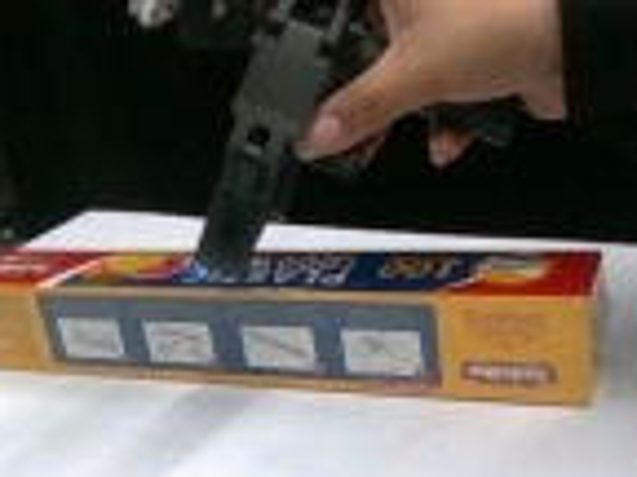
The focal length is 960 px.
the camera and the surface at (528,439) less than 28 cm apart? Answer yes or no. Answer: No.
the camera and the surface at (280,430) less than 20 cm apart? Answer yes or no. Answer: No.
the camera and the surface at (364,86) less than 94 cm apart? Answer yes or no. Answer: Yes.
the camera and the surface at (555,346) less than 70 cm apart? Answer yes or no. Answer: Yes.
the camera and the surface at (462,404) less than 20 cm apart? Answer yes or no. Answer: No.
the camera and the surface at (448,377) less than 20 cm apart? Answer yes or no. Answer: No.
